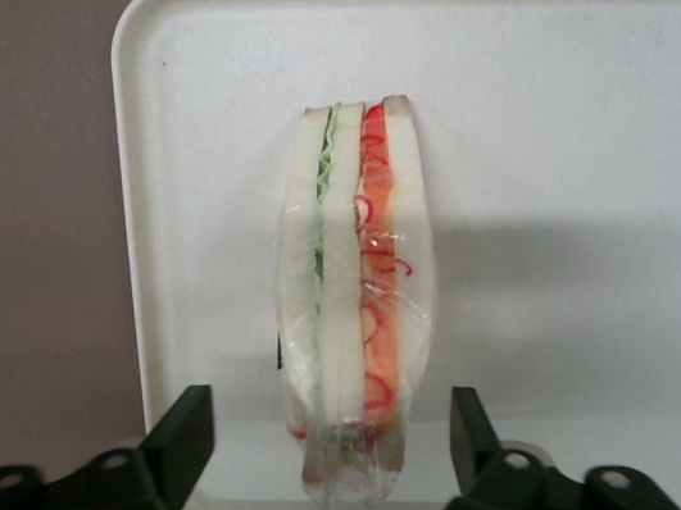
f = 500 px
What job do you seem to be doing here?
Picking up a wrapped sandwich
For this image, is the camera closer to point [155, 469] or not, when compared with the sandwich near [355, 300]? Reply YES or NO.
YES
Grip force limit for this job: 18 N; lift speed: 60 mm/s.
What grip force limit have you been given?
18 N
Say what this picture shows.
It shows a plastic-wrapped sandwich on a white tray, with the two black fingers of a gripper at the bottom of the view.
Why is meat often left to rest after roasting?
Resting helps the meat hold on to its juices when it is cut.
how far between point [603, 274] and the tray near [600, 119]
0.070 m
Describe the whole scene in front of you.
A sandwich in clear plastic wrapping lies on a white tray, with green and orange-red fillings showing between slices of white bread. The tray rests on a brownish surface, which shows at the left. Two black gripper fingers reach in from the bottom corners.
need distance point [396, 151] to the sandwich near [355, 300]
0.066 m
